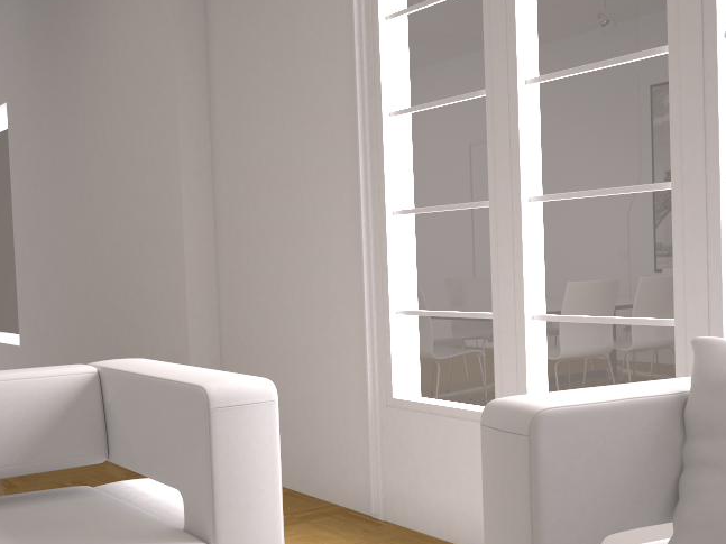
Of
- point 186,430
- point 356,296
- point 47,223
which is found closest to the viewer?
point 186,430

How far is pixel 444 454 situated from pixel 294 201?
4.90ft

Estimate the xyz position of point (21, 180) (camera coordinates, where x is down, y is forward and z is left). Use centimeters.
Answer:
(-70, 770, 262)

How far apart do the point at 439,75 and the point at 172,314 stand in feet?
7.62

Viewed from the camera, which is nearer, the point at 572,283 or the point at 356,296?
the point at 572,283

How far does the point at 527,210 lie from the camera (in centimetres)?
346

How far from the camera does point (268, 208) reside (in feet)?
16.1

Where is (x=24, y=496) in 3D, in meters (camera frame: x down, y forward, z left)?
(0.60, 2.63, 0.90)

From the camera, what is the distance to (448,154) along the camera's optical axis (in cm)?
383

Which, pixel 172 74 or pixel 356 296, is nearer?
pixel 356 296

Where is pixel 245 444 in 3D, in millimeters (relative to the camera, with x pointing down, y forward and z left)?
(384, 2198, 261)

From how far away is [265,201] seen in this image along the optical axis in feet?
16.2

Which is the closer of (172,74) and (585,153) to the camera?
(585,153)

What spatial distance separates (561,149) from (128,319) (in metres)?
3.46

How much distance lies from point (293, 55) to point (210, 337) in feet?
5.32

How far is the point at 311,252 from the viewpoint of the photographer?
459cm

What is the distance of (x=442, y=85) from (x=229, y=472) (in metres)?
2.12

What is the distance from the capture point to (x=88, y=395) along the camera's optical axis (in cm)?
265

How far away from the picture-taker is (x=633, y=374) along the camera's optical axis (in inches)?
123

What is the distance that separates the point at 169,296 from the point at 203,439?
3.41m

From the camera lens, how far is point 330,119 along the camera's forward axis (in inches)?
174

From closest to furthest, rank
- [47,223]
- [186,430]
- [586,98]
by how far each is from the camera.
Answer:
[186,430], [586,98], [47,223]

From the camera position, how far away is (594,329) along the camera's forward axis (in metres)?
3.25
